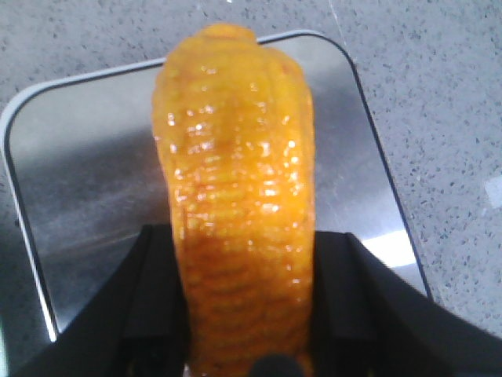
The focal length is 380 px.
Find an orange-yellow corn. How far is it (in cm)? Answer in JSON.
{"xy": [232, 115], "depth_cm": 8.7}
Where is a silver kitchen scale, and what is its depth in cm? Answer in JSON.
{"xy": [88, 184], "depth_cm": 14.0}
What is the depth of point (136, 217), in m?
0.141
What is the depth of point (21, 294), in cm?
15.5
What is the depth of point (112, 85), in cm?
14.4
